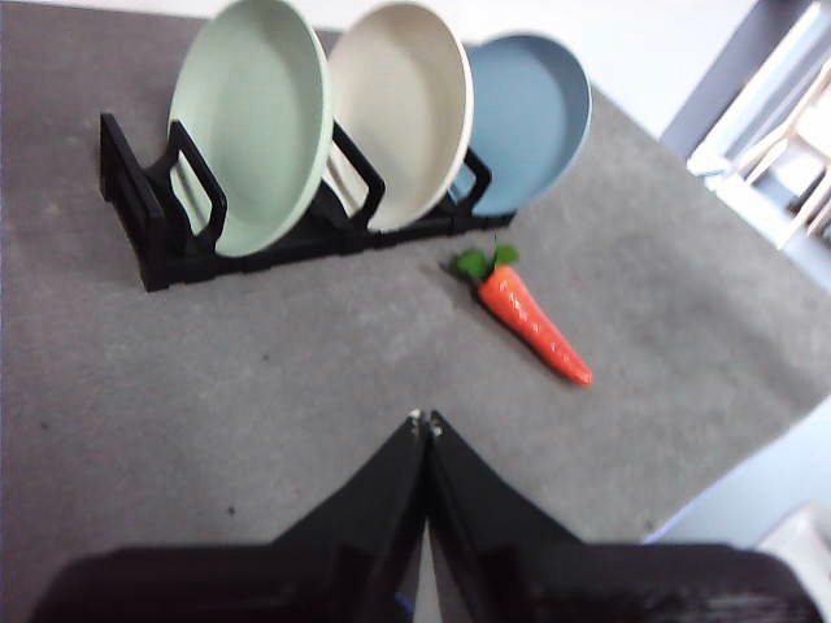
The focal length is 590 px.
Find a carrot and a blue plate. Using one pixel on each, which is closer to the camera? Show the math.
Carrot: pixel (503, 292), depth ≈ 54.1 cm
Blue plate: pixel (533, 94), depth ≈ 62.1 cm
Depths: 54.1 < 62.1
Answer: carrot
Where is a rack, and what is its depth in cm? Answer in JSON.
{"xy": [174, 253], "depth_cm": 46.3}
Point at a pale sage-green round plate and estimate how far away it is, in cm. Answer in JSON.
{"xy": [252, 100], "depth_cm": 49.0}
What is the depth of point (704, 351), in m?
0.651
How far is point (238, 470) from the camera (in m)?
0.393
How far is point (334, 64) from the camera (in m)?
0.552
